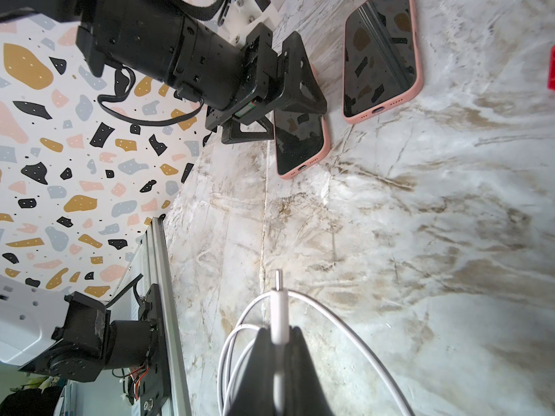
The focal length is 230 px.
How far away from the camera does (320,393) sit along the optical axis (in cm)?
6.3

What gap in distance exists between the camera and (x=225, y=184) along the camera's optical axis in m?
0.397

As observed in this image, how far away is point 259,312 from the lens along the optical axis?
25.2cm

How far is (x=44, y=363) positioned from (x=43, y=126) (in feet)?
1.307

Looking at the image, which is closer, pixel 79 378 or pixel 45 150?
pixel 79 378

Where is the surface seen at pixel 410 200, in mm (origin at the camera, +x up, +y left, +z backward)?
(6, -102, -178)

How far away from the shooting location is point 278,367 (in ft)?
0.242

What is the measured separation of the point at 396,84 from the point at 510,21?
0.258 ft

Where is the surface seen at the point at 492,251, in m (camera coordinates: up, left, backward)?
(-0.024, -0.127, -0.136)

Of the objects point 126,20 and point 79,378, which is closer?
point 126,20

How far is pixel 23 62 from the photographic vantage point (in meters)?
0.405

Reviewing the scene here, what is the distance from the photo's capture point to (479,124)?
0.526 ft

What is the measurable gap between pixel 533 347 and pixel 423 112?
159 mm

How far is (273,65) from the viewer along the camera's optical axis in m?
0.213

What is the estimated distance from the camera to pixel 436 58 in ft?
0.648

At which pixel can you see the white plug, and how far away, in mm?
[279,310], 82 mm

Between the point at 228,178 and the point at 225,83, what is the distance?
19.8 cm

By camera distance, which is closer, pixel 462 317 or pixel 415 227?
pixel 462 317
